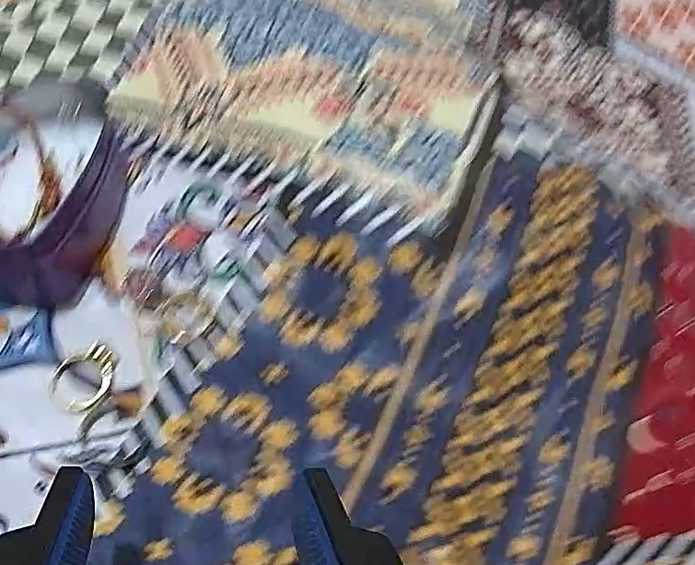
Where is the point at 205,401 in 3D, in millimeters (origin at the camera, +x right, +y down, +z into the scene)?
(-44, 37, 173)

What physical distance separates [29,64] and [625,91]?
50.4cm

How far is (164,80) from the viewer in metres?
0.25

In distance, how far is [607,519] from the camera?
16.4cm

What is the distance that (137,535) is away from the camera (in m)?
0.14

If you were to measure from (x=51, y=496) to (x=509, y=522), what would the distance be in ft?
0.46

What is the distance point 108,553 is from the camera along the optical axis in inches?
5.36

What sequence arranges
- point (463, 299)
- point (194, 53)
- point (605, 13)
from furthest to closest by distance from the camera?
point (605, 13) → point (194, 53) → point (463, 299)

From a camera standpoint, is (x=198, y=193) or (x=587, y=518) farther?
(x=198, y=193)

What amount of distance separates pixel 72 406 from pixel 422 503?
117mm

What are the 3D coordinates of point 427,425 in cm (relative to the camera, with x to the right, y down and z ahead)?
(2.8, 4.7, 18.7)

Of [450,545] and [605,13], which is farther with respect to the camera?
[605,13]

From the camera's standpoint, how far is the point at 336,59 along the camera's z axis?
10.16 inches

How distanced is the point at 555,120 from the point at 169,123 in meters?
0.31

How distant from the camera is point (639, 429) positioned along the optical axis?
0.19m

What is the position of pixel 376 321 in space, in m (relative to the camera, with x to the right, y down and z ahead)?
(0.011, 0.013, 0.202)

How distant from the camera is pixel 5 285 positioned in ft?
0.57

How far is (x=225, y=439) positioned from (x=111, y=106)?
17.6 cm

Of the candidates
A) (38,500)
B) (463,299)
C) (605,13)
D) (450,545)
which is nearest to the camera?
(38,500)

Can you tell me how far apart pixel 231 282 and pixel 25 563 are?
14.1cm

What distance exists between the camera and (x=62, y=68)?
10.25 inches

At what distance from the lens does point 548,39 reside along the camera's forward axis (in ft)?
1.65

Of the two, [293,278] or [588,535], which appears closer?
[588,535]
